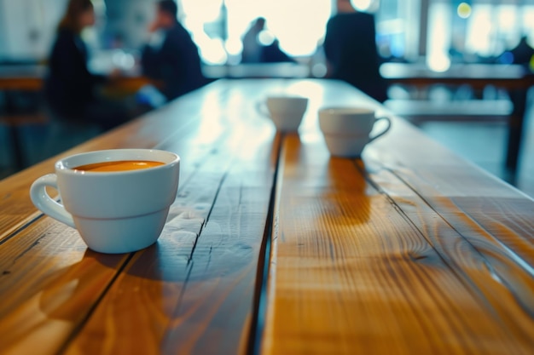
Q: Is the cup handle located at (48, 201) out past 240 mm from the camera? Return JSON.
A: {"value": true}
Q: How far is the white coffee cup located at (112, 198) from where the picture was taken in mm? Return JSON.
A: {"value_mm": 554}
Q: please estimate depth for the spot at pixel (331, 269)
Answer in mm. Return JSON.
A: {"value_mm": 542}
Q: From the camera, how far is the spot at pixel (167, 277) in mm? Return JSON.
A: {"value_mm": 537}
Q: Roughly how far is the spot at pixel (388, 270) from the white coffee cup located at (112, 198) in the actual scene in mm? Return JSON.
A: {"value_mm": 215}
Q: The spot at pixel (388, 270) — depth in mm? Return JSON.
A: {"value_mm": 541}
